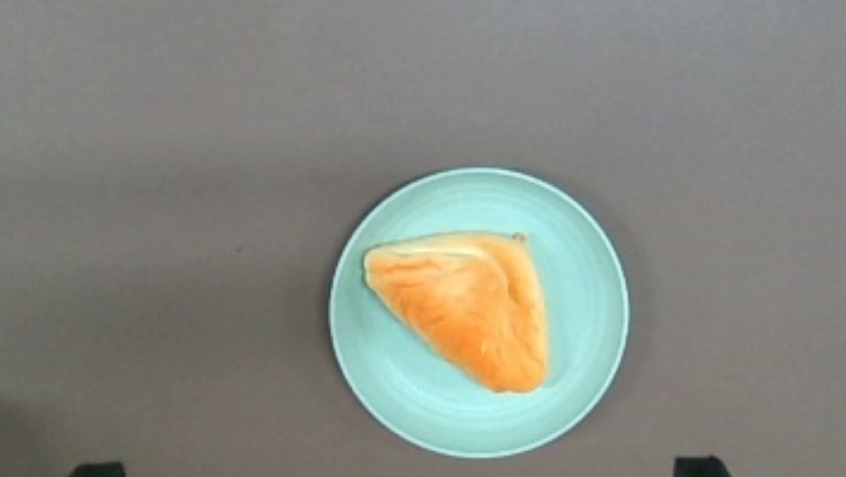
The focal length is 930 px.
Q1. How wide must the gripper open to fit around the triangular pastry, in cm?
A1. 10.2 cm.

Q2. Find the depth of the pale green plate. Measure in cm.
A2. 64.1 cm.

